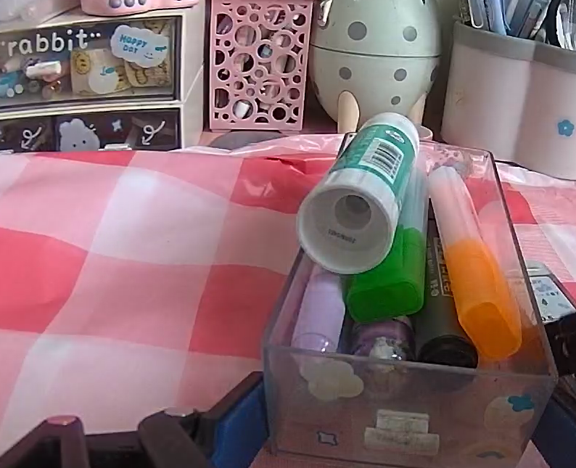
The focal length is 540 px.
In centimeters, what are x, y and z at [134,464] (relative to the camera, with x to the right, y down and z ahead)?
(-2.9, 4.1, 9.0)

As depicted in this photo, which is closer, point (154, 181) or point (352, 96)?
point (154, 181)

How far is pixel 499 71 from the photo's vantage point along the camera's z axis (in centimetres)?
31.2

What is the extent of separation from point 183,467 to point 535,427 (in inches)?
3.60

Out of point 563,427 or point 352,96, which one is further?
point 352,96

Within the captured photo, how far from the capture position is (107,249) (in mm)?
228

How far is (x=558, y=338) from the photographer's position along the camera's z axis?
0.366ft

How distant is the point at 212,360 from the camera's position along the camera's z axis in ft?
0.58

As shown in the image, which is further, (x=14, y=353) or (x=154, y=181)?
(x=154, y=181)

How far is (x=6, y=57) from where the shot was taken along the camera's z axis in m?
0.25

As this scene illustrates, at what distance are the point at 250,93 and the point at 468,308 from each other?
0.27 m

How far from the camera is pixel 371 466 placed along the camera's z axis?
0.455 ft

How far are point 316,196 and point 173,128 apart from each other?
14.9 centimetres

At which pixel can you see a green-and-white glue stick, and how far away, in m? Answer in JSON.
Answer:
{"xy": [360, 207], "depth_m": 0.161}

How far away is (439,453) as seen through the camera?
131 millimetres

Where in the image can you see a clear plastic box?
(411, 395)

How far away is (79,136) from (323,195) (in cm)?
18.1

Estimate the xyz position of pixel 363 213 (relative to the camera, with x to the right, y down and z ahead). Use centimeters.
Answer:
(2.2, -0.6, 16.0)

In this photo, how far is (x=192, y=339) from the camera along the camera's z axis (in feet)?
0.61
